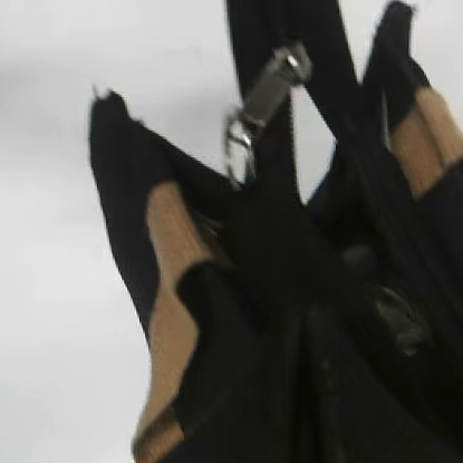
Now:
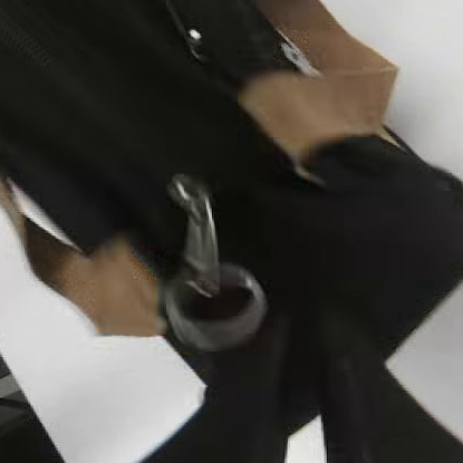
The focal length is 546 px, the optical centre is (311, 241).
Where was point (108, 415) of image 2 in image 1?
out of view
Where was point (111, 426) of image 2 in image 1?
out of view
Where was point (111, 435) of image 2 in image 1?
out of view
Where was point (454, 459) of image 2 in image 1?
on the gripper
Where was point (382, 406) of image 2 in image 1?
on the gripper
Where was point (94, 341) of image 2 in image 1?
out of view
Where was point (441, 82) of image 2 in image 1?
out of view
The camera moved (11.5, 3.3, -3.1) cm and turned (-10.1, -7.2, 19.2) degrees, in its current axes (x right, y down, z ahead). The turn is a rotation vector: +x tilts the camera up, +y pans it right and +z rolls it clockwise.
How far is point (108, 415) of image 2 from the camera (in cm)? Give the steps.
Match in image 1: out of view, so can't triangulate
Depth ≈ 38.8 cm
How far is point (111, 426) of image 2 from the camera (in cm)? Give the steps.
Match in image 1: out of view, so can't triangulate
Depth ≈ 38.7 cm
